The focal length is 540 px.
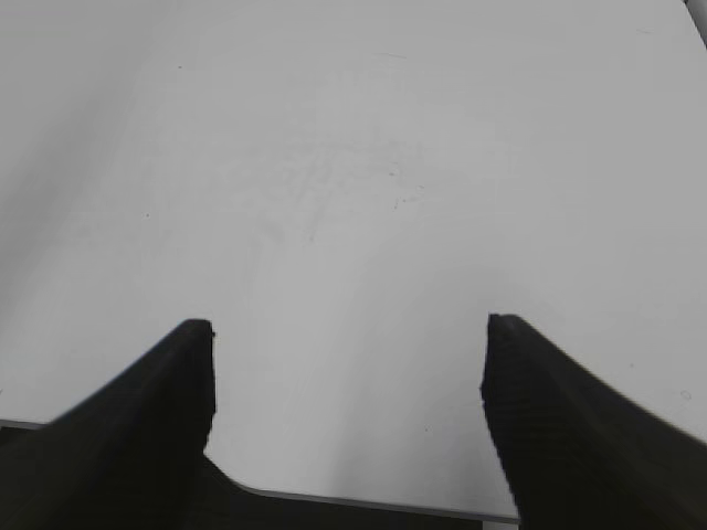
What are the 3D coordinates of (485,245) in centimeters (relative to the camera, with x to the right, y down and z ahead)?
(9.9, 0.1, 41.4)

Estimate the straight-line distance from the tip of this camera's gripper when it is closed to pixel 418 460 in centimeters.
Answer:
22.5

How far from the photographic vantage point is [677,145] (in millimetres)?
474

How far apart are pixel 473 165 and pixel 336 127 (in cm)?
13.0

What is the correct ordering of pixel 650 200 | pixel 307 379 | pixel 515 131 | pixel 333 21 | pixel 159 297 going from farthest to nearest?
pixel 333 21 > pixel 515 131 > pixel 650 200 > pixel 159 297 > pixel 307 379

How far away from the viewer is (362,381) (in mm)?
349

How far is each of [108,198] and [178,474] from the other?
40.2 cm

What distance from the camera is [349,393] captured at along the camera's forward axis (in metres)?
0.344

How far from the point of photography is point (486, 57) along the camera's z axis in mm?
558

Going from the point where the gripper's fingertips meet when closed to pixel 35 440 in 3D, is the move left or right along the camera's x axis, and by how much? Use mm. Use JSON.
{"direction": "left", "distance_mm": 43}

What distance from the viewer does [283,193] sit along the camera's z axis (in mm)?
452

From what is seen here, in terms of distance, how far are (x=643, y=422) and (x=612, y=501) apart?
0.60 inches

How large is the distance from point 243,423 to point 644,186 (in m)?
0.361

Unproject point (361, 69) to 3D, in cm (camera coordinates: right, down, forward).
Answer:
(0.6, -17.9, 55.4)

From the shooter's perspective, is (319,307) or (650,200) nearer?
(319,307)

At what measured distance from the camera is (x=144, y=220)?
1.436 feet

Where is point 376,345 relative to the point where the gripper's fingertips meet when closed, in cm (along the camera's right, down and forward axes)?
(1.5, 4.2, 24.4)

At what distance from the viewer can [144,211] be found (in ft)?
1.455

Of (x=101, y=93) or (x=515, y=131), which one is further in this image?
(x=101, y=93)

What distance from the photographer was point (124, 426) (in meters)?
0.078

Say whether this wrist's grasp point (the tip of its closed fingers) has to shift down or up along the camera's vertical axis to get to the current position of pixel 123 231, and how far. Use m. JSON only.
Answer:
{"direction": "up", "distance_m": 0.036}

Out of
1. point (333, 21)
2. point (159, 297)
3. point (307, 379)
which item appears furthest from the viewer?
point (333, 21)

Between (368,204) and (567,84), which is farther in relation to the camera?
(567,84)

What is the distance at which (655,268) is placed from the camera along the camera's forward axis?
39.7cm

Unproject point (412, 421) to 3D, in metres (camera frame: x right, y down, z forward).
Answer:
(0.035, 0.108, 0.333)

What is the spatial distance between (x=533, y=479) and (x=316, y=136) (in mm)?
428

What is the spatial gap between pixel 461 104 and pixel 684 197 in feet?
0.670
